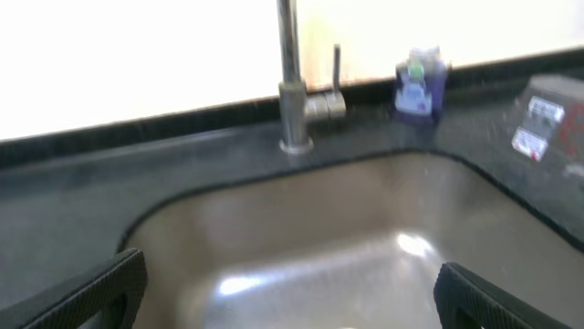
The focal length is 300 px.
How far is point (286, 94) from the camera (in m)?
0.393
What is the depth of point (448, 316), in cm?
9.1
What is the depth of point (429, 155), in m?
0.422
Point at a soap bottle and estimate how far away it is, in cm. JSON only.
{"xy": [422, 72], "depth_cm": 47.5}
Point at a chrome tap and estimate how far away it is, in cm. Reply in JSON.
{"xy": [303, 109], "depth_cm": 41.0}
